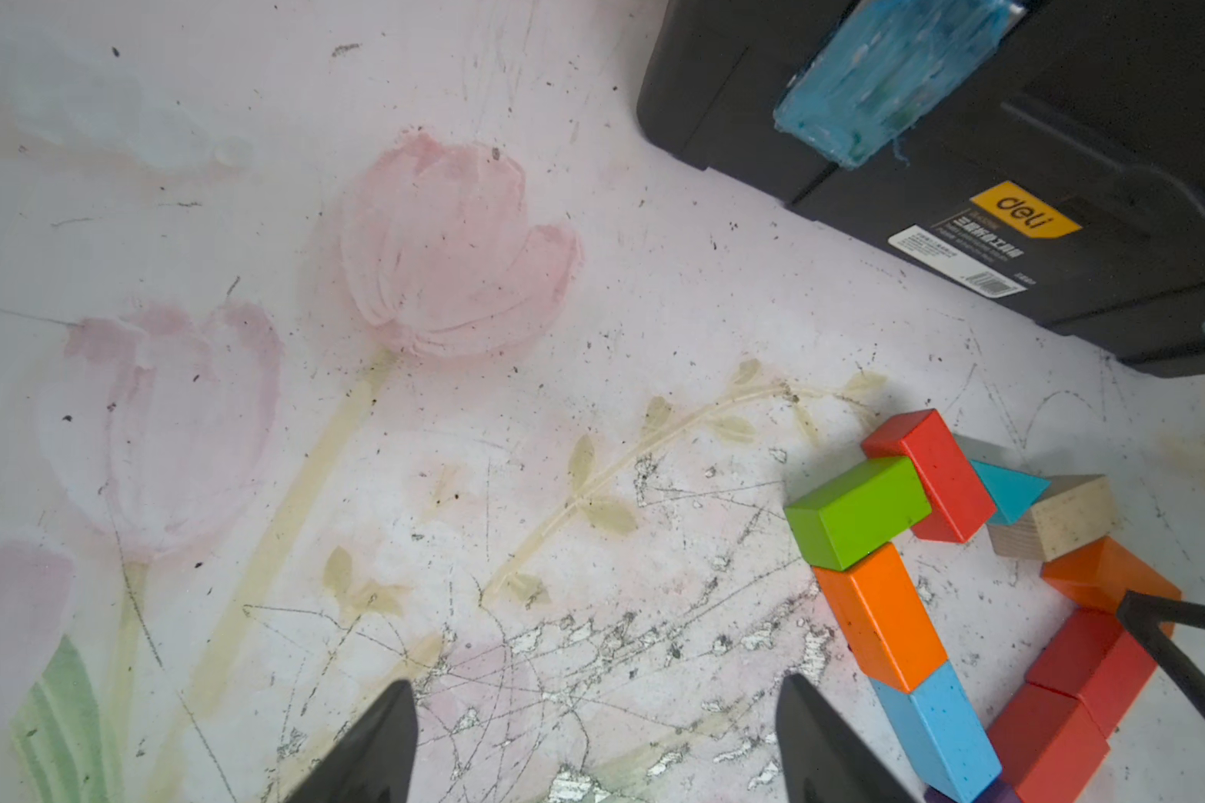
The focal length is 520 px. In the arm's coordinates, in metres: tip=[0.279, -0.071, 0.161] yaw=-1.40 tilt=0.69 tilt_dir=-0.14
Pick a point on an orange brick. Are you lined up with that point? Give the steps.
Orange brick: at (872, 597)
Spot straight below the gripper: (519, 596)
Offset right in the image ≈ 0.162 m
Offset up in the image ≈ -0.003 m
Image right, in the arm's axes = (cos(yaw), sin(yaw)) = (cos(-1.40), sin(-1.40)) = (0.170, -0.985)
Image up, in the arm's axes = (-sin(yaw), cos(yaw)) = (0.985, 0.170)
Move = offset right × image right + offset up × image up = 0.162 × (0.170, -0.985) + (-0.003) × (0.985, 0.170) = (0.025, -0.160) m
Goal = tip + move = (0.279, -0.071) + (0.025, -0.160) = (0.304, -0.231) m
Length of the move = √(0.025² + (-0.160)²) = 0.162 m
Lined up (within 0.02 m)? 0.162 ≥ 0.02, so no
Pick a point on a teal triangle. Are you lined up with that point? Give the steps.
Teal triangle: at (1016, 488)
Spot straight below the gripper: (519, 596)
Offset right in the image ≈ 0.256 m
Offset up in the image ≈ 0.046 m
Image right, in the arm's axes = (cos(yaw), sin(yaw)) = (cos(-1.40), sin(-1.40)) = (0.170, -0.985)
Image up, in the arm's axes = (-sin(yaw), cos(yaw)) = (0.985, 0.170)
Move = offset right × image right + offset up × image up = 0.256 × (0.170, -0.985) + 0.046 × (0.985, 0.170) = (0.089, -0.244) m
Goal = tip + move = (0.279, -0.071) + (0.089, -0.244) = (0.368, -0.315) m
Length of the move = √(0.089² + (-0.244)²) = 0.260 m
Lined up (within 0.02 m)? 0.260 ≥ 0.02, so no
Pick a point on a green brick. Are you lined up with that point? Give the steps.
Green brick: at (852, 514)
Spot straight below the gripper: (519, 596)
Offset right in the image ≈ 0.154 m
Offset up in the image ≈ 0.034 m
Image right, in the arm's axes = (cos(yaw), sin(yaw)) = (cos(-1.40), sin(-1.40)) = (0.170, -0.985)
Image up, in the arm's axes = (-sin(yaw), cos(yaw)) = (0.985, 0.170)
Move = offset right × image right + offset up × image up = 0.154 × (0.170, -0.985) + 0.034 × (0.985, 0.170) = (0.060, -0.146) m
Goal = tip + move = (0.279, -0.071) + (0.060, -0.146) = (0.339, -0.217) m
Length of the move = √(0.060² + (-0.146)²) = 0.158 m
Lined up (within 0.02 m)? 0.158 ≥ 0.02, so no
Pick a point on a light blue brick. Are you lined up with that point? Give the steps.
Light blue brick: at (934, 719)
Spot straight below the gripper: (519, 596)
Offset right in the image ≈ 0.193 m
Offset up in the image ≈ -0.056 m
Image right, in the arm's axes = (cos(yaw), sin(yaw)) = (cos(-1.40), sin(-1.40)) = (0.170, -0.985)
Image up, in the arm's axes = (-sin(yaw), cos(yaw)) = (0.985, 0.170)
Move = offset right × image right + offset up × image up = 0.193 × (0.170, -0.985) + (-0.056) × (0.985, 0.170) = (-0.022, -0.200) m
Goal = tip + move = (0.279, -0.071) + (-0.022, -0.200) = (0.257, -0.271) m
Length of the move = √((-0.022)² + (-0.200)²) = 0.201 m
Lined up (within 0.02 m)? 0.201 ≥ 0.02, so no
